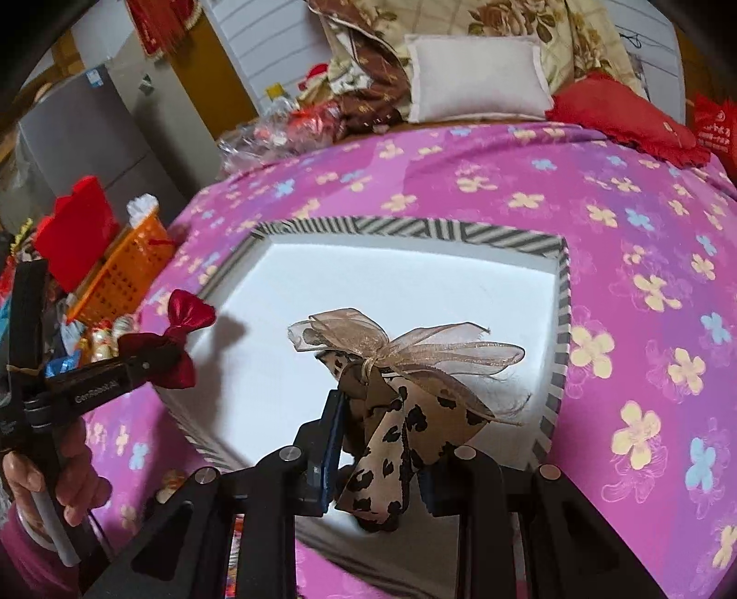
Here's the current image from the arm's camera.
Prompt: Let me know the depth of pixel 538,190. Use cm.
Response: 25.5cm

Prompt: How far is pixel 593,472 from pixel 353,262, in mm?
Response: 254mm

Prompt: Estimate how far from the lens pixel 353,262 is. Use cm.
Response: 26.3cm

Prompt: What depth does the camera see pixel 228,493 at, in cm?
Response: 6.4cm

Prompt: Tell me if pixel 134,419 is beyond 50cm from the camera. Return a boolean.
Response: False

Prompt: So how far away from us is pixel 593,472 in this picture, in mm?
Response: 105mm

